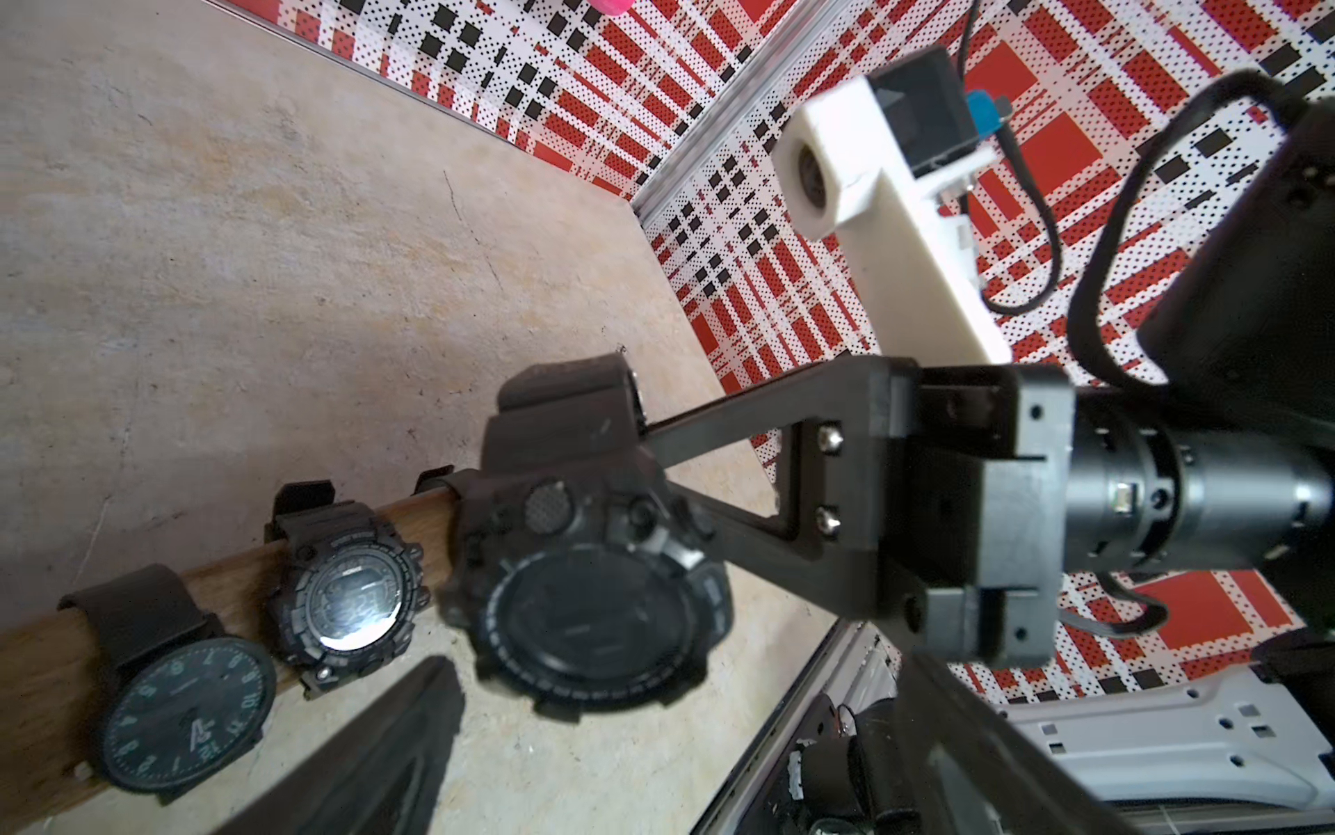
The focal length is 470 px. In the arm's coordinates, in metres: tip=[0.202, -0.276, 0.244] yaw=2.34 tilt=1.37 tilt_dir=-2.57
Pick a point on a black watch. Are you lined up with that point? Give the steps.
Black watch: at (192, 680)
Going straight down, the gripper lands at: (675, 678)
Error right in the picture ≈ -0.070 m
Error up in the picture ≈ 0.018 m
Picture right, in the arm's axes = (cos(yaw), sin(yaw)) = (cos(2.34), sin(2.34)) = (-0.696, 0.718)
Picture up, in the arm's axes = (-sin(yaw), cos(yaw)) = (-0.718, -0.696)
Move = error right × picture right + error up × picture up = -0.070 × (-0.696, 0.718) + 0.018 × (-0.718, -0.696) = (0.036, -0.063) m
New position = tip + move = (0.202, -0.276) + (0.036, -0.063) = (0.238, -0.339) m
Length of the move = √(0.036² + (-0.063)²) = 0.073 m
Lined up (within 0.02 m)? 0.073 ≥ 0.02, so no
